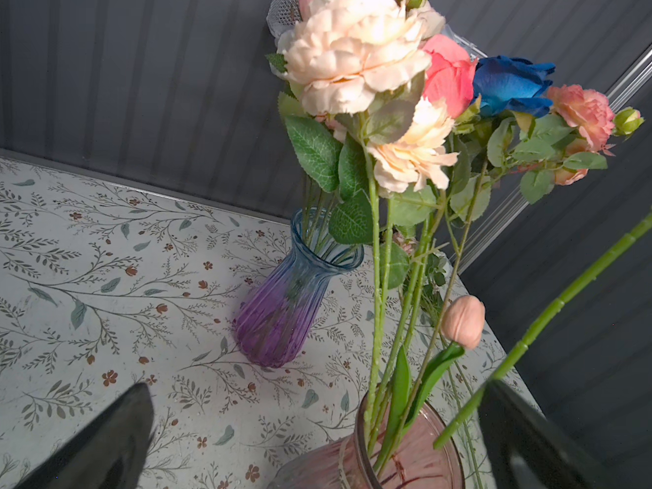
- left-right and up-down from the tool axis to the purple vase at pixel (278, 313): left 46 millimetres and down 221 millimetres
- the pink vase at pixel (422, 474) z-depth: 286 millimetres
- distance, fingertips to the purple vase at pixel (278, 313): 353 millimetres
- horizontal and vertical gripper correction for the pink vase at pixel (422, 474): right 94 millimetres and down 231 millimetres
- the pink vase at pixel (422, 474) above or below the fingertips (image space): below
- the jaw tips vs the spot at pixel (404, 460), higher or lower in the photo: higher
